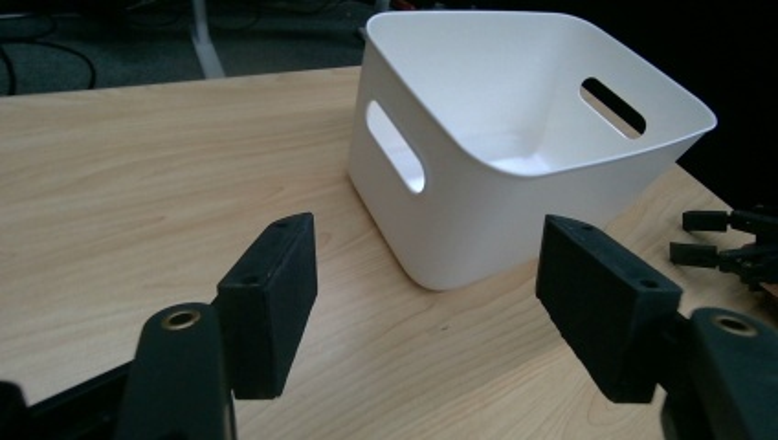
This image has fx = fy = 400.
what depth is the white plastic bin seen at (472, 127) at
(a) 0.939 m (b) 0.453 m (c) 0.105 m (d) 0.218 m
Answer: b
